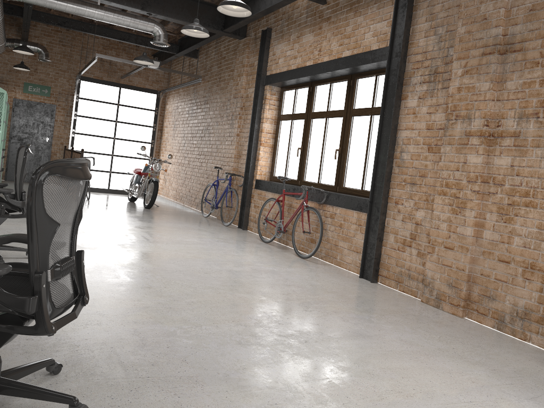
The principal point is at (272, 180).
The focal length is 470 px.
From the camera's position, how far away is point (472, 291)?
425cm

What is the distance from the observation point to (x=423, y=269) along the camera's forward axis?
15.6 feet

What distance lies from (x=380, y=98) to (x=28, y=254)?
5003 millimetres

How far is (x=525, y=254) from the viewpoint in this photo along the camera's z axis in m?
3.85

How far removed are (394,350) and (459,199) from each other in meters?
1.77

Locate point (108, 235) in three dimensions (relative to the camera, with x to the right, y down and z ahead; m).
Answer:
(-2.16, 0.73, 6.21)

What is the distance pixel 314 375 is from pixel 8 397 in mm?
1532

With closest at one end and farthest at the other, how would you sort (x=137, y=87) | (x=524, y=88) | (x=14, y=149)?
(x=524, y=88) → (x=14, y=149) → (x=137, y=87)

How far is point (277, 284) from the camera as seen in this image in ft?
15.4

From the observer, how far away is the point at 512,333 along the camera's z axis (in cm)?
388

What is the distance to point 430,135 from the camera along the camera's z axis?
15.9 ft

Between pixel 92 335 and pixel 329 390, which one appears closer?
pixel 329 390

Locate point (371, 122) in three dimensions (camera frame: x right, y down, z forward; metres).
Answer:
(1.29, -0.74, 6.09)

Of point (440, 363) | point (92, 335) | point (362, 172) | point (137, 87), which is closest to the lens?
point (92, 335)

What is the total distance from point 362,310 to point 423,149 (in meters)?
1.84

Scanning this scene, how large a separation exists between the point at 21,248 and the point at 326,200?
11.9ft

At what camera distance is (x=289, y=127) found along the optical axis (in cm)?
791

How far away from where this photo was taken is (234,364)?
2695mm

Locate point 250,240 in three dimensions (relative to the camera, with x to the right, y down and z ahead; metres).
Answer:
(-0.33, 0.93, 7.23)

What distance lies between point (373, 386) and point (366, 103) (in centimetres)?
424

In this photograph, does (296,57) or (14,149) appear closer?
(296,57)

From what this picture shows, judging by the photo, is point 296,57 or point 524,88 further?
point 296,57

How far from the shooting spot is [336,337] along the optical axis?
3361mm
